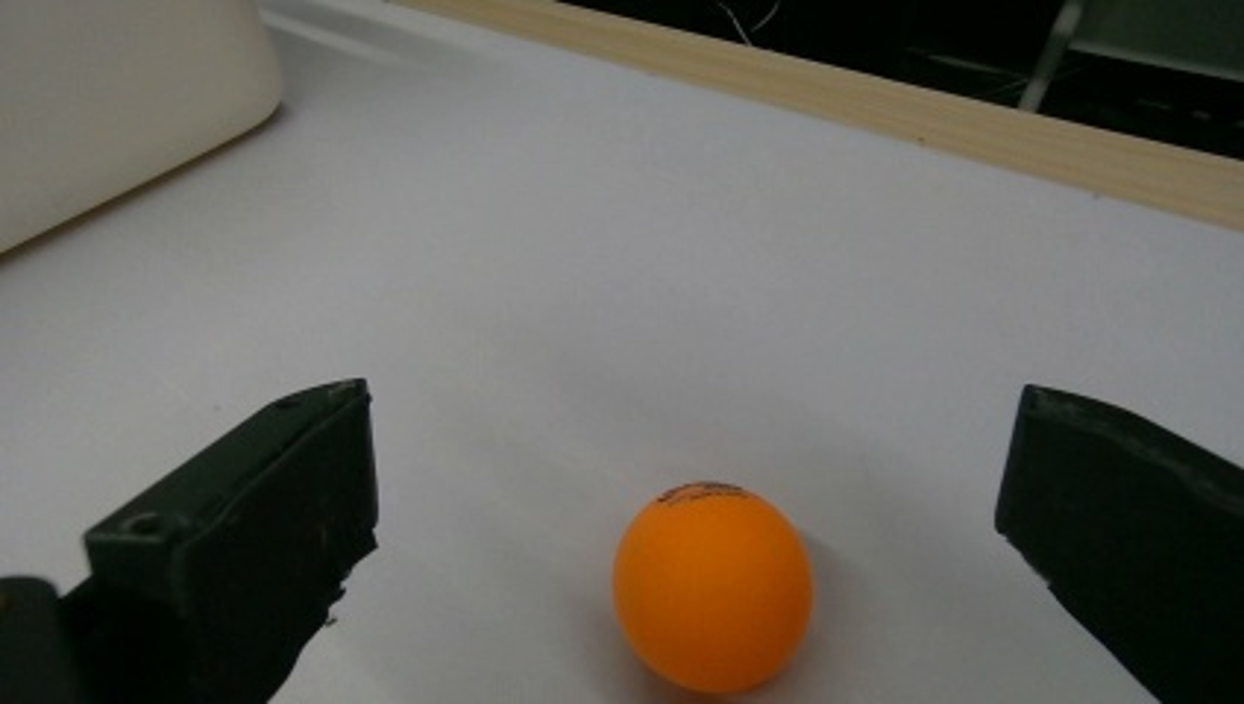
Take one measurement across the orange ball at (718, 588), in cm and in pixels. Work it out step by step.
Physical span ~ 3.8 cm
Edge pixels: (614, 588), (811, 588)
Span in pixels = 811 - 614 = 197 px
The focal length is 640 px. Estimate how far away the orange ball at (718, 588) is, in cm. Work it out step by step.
Depth = focal length * physical span / span in pixels = 640 * 3.8 / 197 = 12.3 cm
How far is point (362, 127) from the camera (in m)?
0.296
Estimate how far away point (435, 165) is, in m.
0.272
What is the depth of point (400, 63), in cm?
33.9
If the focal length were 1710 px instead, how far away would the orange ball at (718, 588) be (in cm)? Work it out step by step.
Depth = focal length * physical span / span in pixels = 1710 * 3.8 / 197 = 33.0 cm
